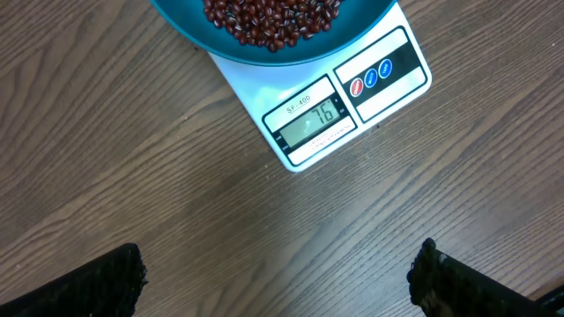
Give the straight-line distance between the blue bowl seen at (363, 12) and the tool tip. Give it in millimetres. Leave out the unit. 170
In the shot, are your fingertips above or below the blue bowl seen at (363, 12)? below
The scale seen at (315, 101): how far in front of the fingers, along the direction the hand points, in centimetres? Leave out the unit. 17.5
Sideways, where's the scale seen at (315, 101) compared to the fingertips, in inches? right by 1.1
